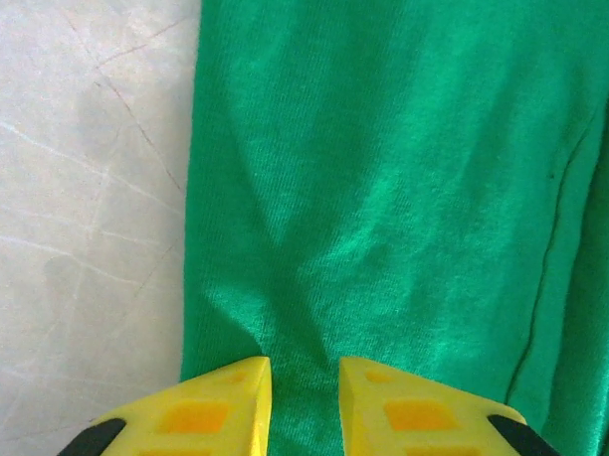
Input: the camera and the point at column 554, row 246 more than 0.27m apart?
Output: no
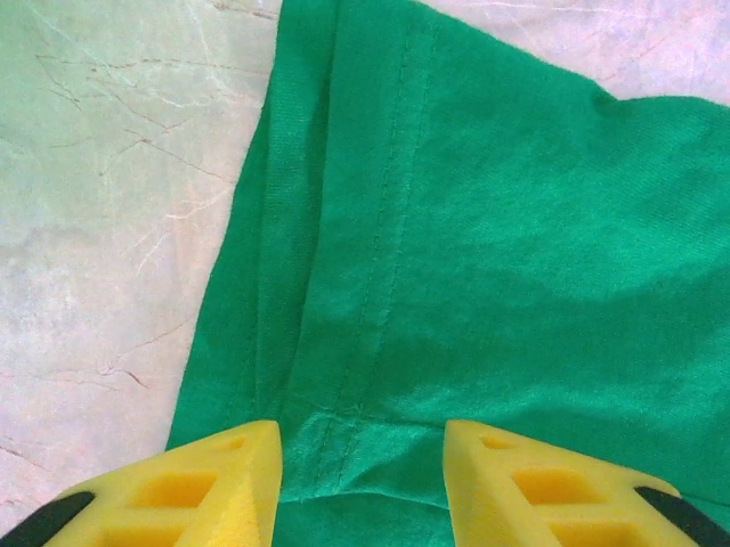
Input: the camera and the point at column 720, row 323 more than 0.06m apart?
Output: yes
